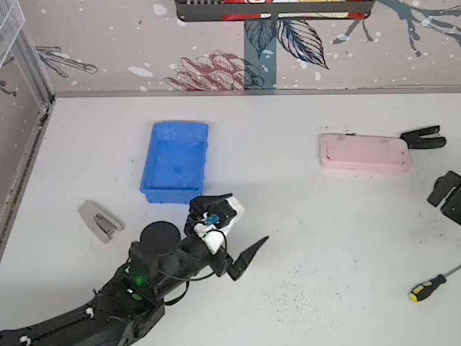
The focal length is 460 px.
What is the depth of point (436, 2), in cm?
107.4
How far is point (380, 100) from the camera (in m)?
1.270
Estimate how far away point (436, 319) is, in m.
0.861
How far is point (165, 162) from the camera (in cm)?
110.1
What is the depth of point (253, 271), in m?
0.915
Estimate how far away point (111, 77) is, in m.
1.230
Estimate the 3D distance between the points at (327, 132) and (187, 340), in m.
0.584
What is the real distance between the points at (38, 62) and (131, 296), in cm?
78.3
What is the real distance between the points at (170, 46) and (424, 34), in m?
0.642
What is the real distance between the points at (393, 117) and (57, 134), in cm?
89.9
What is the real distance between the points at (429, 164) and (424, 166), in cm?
1.9
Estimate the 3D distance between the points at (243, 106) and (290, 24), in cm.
26.0
